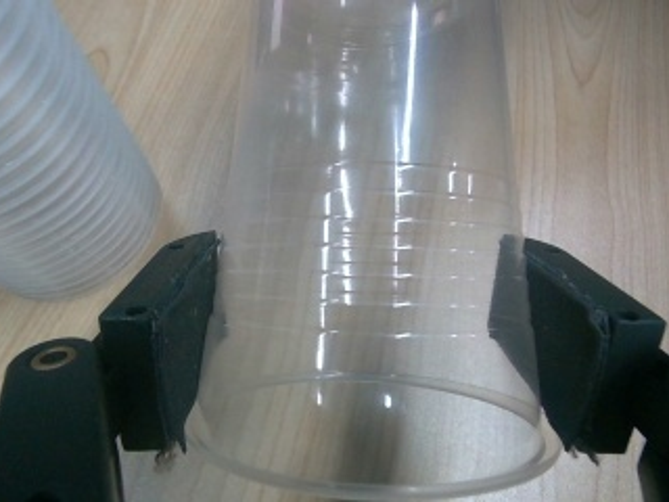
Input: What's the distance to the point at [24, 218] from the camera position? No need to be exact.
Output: 117 mm
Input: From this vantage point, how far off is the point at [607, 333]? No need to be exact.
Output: 66 mm
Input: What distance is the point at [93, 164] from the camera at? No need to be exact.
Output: 127 mm
